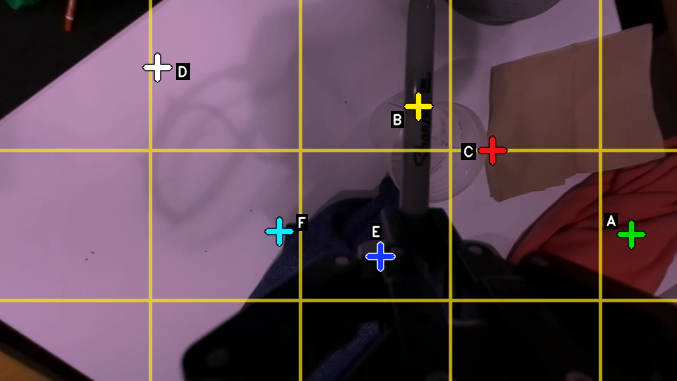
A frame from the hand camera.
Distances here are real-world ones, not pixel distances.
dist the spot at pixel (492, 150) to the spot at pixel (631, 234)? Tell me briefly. Just about 8.5 inches.
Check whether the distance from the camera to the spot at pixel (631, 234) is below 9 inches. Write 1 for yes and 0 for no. 0
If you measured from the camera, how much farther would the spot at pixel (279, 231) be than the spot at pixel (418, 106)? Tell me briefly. By about 12.0 inches.
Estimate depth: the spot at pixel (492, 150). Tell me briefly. It's roughly 18.9 inches from the lens.
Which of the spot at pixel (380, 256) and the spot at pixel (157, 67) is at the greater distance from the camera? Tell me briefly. The farther one is the spot at pixel (157, 67).
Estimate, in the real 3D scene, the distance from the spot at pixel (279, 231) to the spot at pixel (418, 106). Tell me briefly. Just about 13.1 inches.
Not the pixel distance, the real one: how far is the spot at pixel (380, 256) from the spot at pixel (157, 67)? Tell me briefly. It comes to 13.0 inches.
